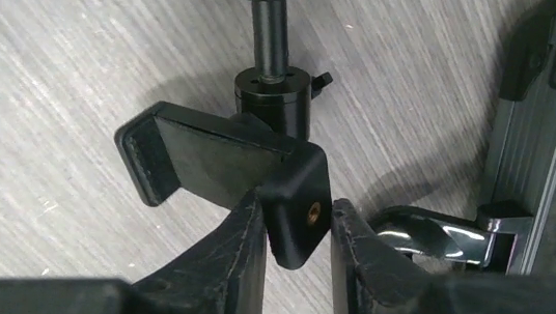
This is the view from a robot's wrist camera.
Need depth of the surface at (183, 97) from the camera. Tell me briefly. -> About 7.4 inches from the camera.
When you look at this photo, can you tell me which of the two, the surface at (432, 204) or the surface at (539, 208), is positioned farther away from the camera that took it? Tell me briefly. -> The farther one is the surface at (432, 204).
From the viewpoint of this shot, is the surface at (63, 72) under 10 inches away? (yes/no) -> Yes.
